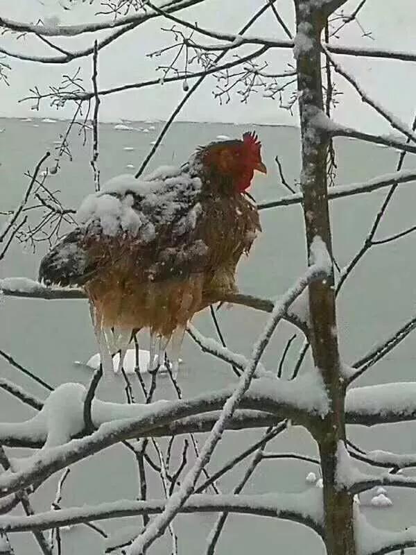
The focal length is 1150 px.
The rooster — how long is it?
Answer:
Around 1.2 ft
